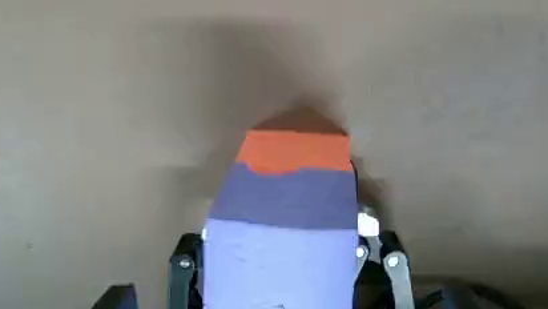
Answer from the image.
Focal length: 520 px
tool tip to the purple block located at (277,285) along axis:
39 mm
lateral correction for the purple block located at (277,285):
Left by 9 mm
